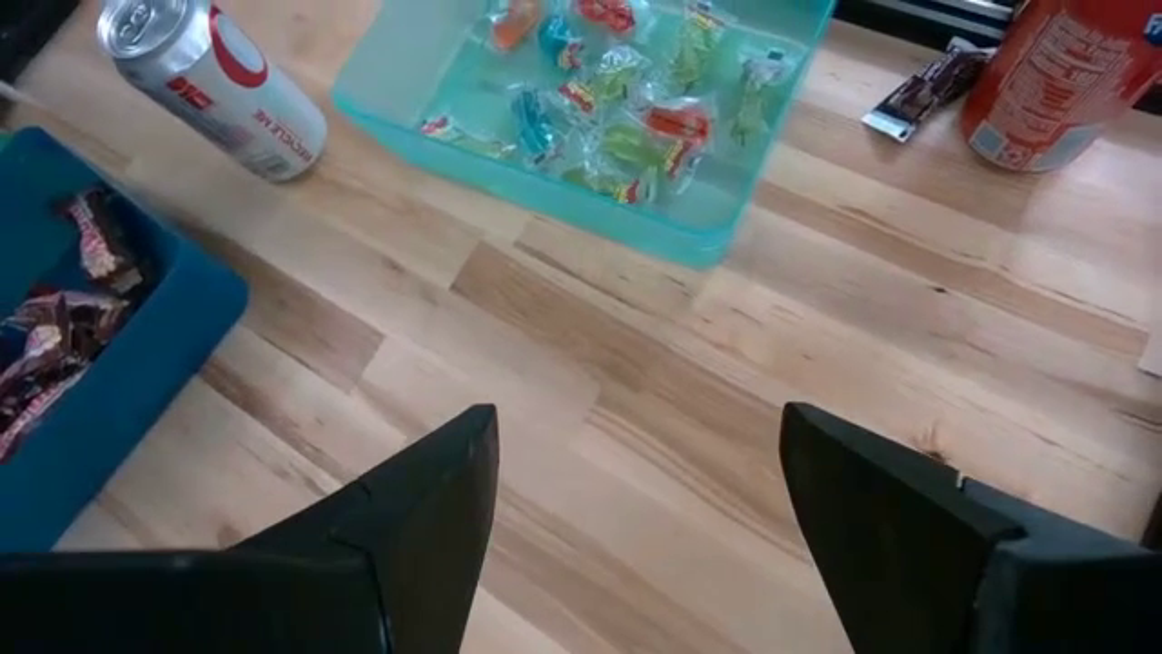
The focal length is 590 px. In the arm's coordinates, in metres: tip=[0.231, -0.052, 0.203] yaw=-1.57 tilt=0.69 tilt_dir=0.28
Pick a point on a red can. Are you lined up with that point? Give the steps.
Red can: pixel (1072, 73)
Spot straight below the gripper: (705, 482)
Gap right in the image ≈ 0.173 m
Gap up in the image ≈ 0.169 m
Image right, in the arm's axes = (cos(yaw), sin(yaw)) = (cos(-1.57), sin(-1.57)) = (0.001, -1.000)
Image up, in the arm's axes = (-sin(yaw), cos(yaw)) = (1.000, 0.001)
Move = gap right * image right + gap up * image up = 0.173 * (0.001, -1.000) + 0.169 * (1.000, 0.001) = (0.169, -0.173) m
New position = tip + move = (0.231, -0.052) + (0.169, -0.173) = (0.400, -0.225) m
Length of the move = sqrt(0.169^2 + (-0.173)^2) = 0.242 m
Lined up (within 0.02 m)? 0.242 >= 0.02, so no
